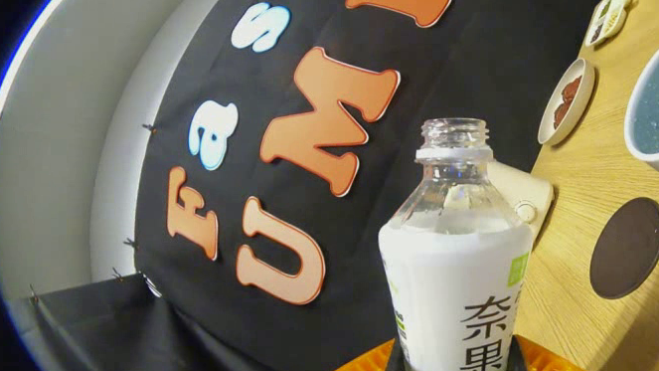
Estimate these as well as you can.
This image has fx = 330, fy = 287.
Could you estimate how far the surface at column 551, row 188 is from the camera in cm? Roughly 32.4cm
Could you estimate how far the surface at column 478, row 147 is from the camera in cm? Roughly 9.8cm
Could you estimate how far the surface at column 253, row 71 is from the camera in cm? Roughly 94.4cm
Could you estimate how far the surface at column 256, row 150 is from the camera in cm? Roughly 91.2cm
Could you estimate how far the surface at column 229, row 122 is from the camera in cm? Roughly 97.8cm
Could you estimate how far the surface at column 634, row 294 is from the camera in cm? Roughly 11.2cm
